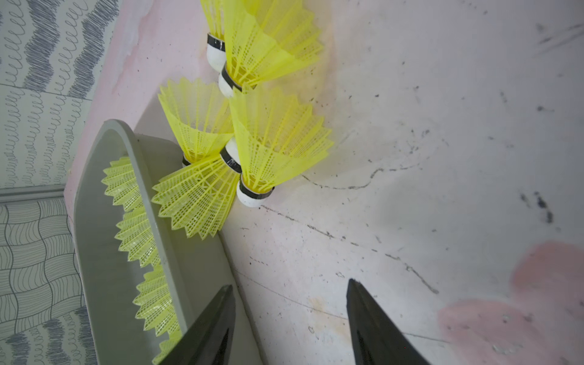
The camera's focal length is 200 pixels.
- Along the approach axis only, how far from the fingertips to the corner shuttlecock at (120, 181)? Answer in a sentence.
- It's 12.6 centimeters.
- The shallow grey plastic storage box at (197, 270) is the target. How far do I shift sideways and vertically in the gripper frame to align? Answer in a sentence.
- Aligning the claw with the shallow grey plastic storage box at (197, 270) in the tool frame takes 7.2 centimeters to the left and 4.3 centimeters down.
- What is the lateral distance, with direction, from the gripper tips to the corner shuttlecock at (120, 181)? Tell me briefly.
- Something like 17.8 centimeters to the left.
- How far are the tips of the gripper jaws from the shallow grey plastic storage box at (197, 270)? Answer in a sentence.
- The fingertips are 9.8 centimeters from the shallow grey plastic storage box.
